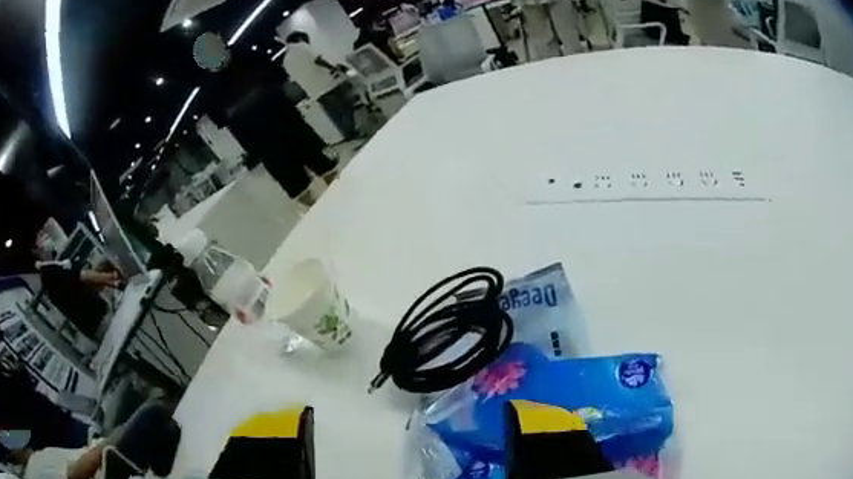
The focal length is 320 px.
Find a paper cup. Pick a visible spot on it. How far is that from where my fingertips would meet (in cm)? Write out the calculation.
Where the fingertips would meet: pixel (434, 403), depth ≈ 12.8 cm
Paper cup: pixel (307, 303), depth ≈ 26.5 cm
Ahead = object depth - fingertip depth = 26.5 - 12.8 = 13.7 cm
Right of the fingertips ≈ -9.6 cm
Down from the fingertips ≈ -2.8 cm
Straight-line distance = sqrt(ahead^2 + right^2 + down^2) = sqrt(13.7^2 + (-9.6)^2 + (-2.8)^2) = 17.0 cm
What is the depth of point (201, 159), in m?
4.371
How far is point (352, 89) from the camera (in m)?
3.031
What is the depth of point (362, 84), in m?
2.897
